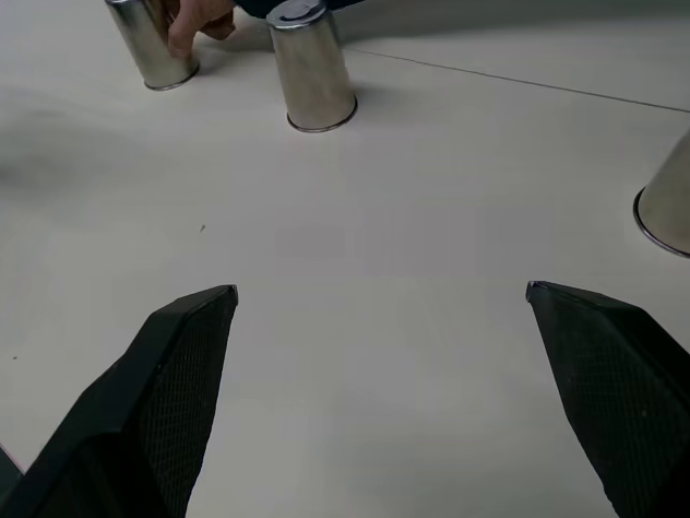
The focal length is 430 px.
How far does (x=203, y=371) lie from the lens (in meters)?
0.079

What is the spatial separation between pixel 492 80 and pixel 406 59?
8.0 cm

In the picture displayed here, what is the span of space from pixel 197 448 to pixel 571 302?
0.249 feet

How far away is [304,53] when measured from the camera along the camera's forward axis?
0.296 metres

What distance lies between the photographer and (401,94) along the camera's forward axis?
1.149 ft

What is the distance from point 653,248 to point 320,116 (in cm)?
23.4

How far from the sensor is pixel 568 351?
0.087 meters

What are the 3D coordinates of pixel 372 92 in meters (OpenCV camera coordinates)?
(0.023, -0.139, 0.358)

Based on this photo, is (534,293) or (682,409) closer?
(682,409)

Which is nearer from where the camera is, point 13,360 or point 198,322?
point 198,322

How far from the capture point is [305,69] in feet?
1.001

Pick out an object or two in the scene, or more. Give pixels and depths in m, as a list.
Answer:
- cups (311, 63): 0.303 m

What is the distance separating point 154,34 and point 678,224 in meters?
0.433

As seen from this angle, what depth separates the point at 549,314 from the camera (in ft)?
0.310

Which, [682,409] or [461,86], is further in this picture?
[461,86]

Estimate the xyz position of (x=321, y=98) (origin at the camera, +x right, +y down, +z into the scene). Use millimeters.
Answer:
(-18, -120, 323)

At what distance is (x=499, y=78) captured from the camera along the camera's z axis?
34.2 cm

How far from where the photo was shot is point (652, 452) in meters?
0.063
